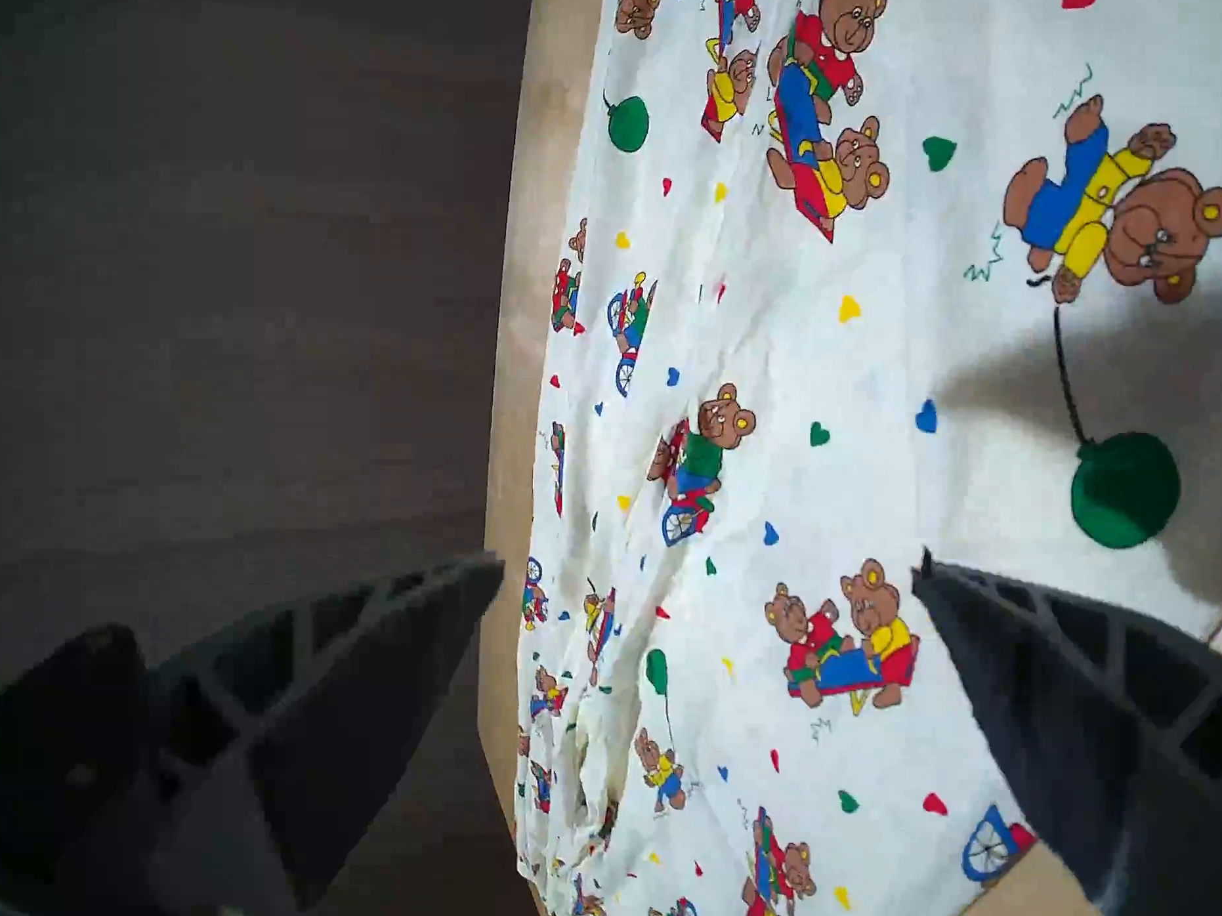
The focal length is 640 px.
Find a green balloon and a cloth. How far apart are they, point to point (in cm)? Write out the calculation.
Green balloon: pixel (1127, 488), depth ≈ 13.5 cm
Cloth: pixel (1144, 49), depth ≈ 12.4 cm
Offset across the image ≈ 9.6 cm
Depth offset = 13.5 - 12.4 = 1.1 cm
Straight-line distance = sqrt(offset across the image^2 + depth offset^2) = sqrt(9.6^2 + 1.1^2) = 9.7 cm
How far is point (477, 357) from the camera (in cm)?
117.0
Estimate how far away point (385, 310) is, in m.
1.040
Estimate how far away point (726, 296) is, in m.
0.251
